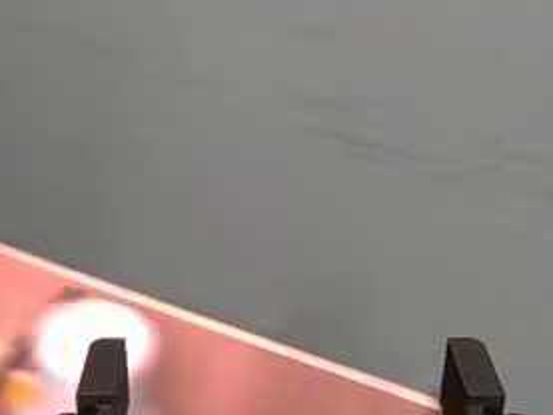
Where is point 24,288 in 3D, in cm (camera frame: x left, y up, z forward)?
(11.6, -3.7, 36.4)

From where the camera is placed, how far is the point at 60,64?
0.503 meters

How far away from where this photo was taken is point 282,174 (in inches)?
19.15

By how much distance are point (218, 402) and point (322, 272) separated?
0.167 metres

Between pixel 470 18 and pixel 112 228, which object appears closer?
pixel 470 18

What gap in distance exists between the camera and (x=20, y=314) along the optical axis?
0.372 metres

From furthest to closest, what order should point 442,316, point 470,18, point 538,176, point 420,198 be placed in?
1. point 442,316
2. point 420,198
3. point 538,176
4. point 470,18

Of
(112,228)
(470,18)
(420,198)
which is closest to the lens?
(470,18)

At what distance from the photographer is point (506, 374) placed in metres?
0.498

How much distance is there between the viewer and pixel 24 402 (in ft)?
1.045

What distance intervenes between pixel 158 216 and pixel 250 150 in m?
0.088

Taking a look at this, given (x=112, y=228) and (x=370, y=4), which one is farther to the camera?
(x=112, y=228)

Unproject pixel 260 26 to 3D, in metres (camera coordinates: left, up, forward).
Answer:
(0.009, 0.105, 0.447)

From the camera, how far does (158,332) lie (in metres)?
0.352

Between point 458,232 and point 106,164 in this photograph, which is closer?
point 458,232

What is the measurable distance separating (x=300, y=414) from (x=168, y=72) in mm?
230

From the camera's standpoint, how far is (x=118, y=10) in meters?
0.472

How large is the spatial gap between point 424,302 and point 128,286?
20.9 centimetres

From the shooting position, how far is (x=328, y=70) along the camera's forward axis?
44.6 centimetres

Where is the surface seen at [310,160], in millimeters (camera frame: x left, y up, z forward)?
(-20, 29, 476)

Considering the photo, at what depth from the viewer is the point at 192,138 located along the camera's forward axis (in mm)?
496

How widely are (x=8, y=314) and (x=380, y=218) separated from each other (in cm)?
21.9

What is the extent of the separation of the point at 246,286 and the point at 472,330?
146mm
